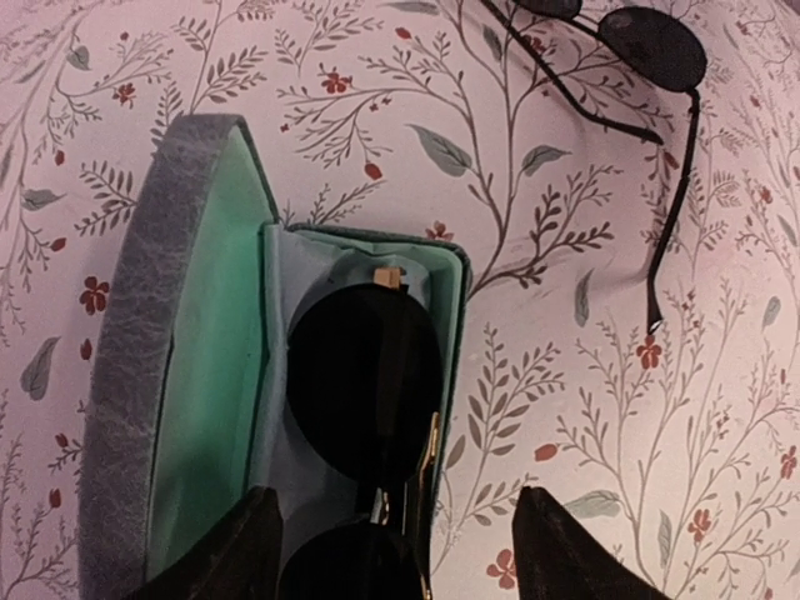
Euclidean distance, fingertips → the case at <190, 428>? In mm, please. Approximately 52 millimeters
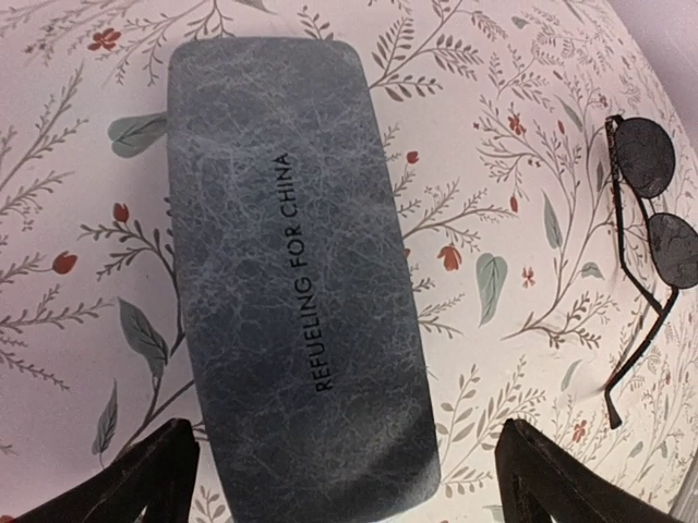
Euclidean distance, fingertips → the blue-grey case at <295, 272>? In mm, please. Approximately 50 millimeters
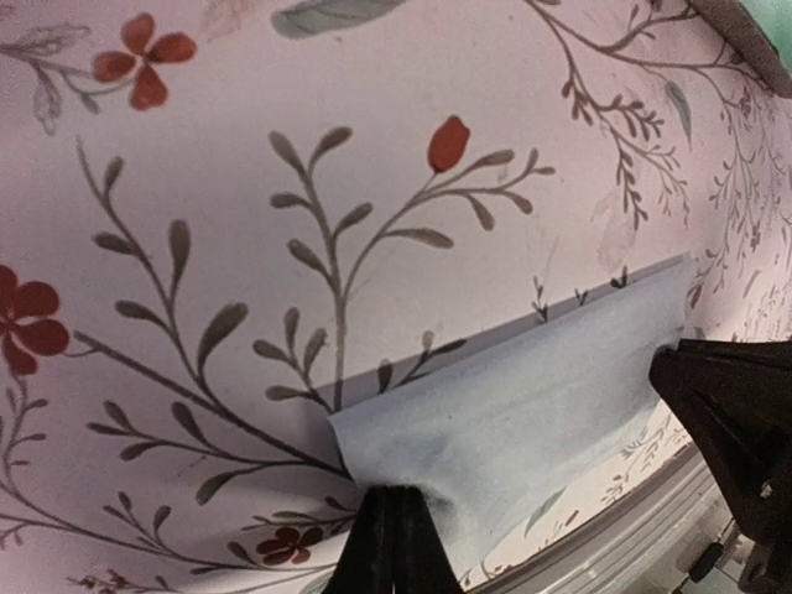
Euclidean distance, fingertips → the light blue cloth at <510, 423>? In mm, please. Approximately 37 millimeters
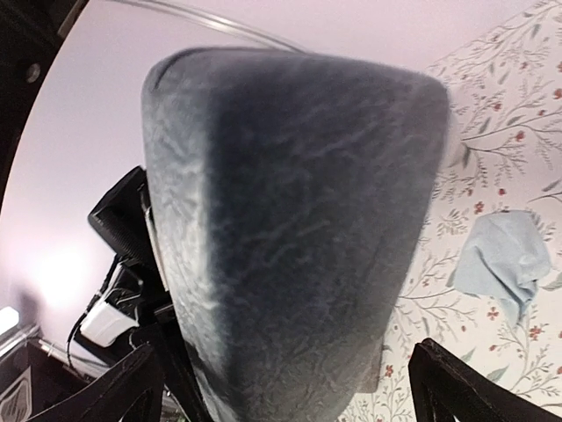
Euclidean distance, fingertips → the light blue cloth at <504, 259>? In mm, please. Approximately 270 millimeters
